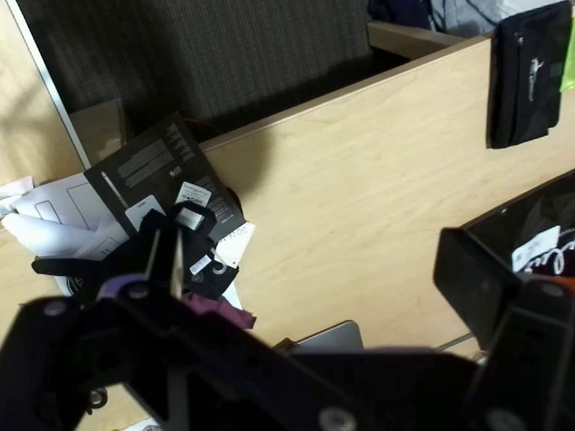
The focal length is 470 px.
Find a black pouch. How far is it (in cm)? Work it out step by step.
Position in the image: (530, 42)
Edge pixels: (525, 141), (533, 10)
Size in the image = sqrt((533 - 525)^2 + (141 - 10)^2) = 131 px
True size: about 16.6 cm
Depth = focal length * true size / size in the image = 470 * 16.6 / 131 = 59.6 cm
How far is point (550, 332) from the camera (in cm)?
9.3
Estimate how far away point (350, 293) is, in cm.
72.1
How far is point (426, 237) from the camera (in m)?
0.71
